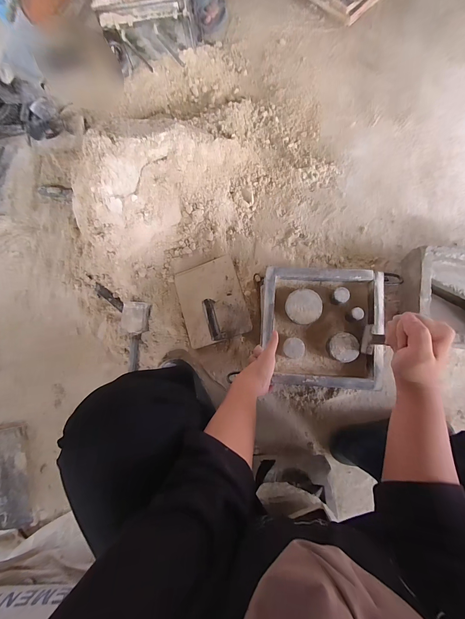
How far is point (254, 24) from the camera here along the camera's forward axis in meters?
0.799

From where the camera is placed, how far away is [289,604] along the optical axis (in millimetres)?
165

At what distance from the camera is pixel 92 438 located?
0.290 m

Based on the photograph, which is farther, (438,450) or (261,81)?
(261,81)

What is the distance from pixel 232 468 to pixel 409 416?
21.6 centimetres

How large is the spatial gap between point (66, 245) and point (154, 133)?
0.397 meters

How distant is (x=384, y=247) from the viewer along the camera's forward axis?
66.8 centimetres

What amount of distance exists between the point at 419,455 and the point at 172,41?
1025mm

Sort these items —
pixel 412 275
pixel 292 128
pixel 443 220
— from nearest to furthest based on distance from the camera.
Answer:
pixel 412 275, pixel 443 220, pixel 292 128

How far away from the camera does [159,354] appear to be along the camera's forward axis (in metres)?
0.688

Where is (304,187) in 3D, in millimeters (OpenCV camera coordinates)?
(190, -323, 715)

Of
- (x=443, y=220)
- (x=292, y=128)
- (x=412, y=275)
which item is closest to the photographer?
(x=412, y=275)

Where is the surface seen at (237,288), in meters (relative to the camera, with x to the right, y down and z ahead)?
(0.013, -0.052, 0.678)

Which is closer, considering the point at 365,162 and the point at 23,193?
the point at 365,162

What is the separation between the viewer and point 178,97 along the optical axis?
0.777 metres

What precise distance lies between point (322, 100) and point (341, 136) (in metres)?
0.120

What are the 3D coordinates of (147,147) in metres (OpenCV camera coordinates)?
(-0.191, -0.362, 0.605)

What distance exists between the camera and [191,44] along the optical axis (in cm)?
72.1

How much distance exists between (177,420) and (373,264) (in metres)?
0.599

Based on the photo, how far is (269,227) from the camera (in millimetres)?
709

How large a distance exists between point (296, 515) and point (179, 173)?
2.460 ft

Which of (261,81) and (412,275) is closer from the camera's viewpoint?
(412,275)

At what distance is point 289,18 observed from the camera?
0.789 meters
